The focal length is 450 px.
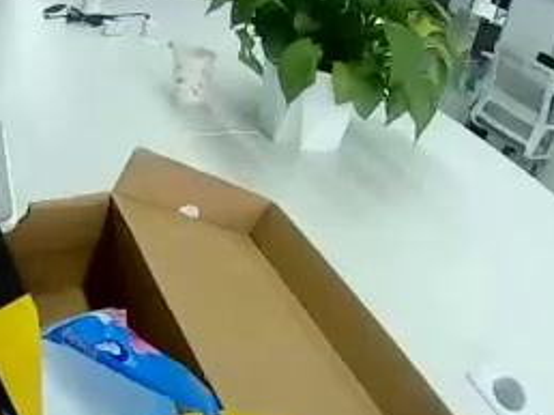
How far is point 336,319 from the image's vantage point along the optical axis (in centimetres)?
34.4

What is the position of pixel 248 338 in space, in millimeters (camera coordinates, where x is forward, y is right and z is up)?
(271, -17, -81)

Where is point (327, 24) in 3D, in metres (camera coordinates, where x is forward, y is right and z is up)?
(0.523, 0.067, 0.223)

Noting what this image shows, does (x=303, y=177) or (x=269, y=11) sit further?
(x=303, y=177)

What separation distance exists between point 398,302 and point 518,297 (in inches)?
7.48

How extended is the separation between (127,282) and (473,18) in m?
5.706

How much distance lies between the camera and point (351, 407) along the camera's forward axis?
0.914ft

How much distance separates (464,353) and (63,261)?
37.1 centimetres

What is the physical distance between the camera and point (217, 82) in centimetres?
82.6

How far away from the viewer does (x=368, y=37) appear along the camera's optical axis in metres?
0.527

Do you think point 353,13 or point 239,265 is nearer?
point 239,265

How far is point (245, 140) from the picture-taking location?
0.645 meters

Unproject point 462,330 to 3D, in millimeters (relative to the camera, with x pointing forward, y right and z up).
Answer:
(424, 193, -122)

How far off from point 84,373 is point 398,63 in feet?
1.571

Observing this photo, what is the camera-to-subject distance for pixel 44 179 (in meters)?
0.454

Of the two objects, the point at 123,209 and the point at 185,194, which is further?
the point at 185,194

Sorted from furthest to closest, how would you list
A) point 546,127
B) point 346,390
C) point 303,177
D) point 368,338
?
point 546,127
point 303,177
point 368,338
point 346,390

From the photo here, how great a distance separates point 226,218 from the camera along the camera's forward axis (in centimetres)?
39.6

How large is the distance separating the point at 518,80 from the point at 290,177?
253.3 cm

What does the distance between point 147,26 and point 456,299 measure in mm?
945

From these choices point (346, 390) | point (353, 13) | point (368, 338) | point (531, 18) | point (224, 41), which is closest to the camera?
point (346, 390)

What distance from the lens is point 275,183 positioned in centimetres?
56.6

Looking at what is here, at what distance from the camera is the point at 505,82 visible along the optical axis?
2546 millimetres
